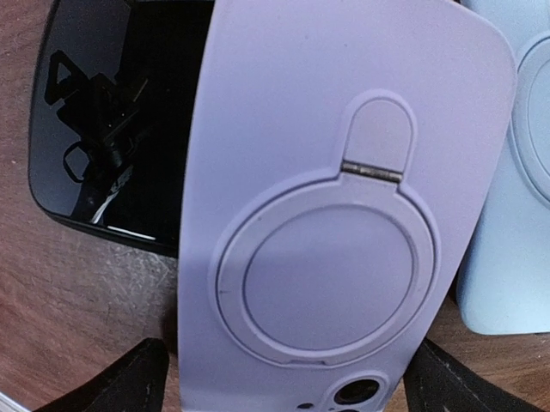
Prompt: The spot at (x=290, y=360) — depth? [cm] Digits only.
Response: 7.3

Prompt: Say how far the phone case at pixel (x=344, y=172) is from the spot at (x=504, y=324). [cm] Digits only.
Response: 8.4

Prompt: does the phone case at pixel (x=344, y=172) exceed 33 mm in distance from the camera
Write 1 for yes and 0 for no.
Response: 1

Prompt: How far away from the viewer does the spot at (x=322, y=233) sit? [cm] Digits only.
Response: 6.2

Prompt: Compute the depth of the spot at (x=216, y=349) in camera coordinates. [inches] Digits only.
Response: 2.8

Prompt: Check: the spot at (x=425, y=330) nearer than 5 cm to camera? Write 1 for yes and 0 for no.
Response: 0

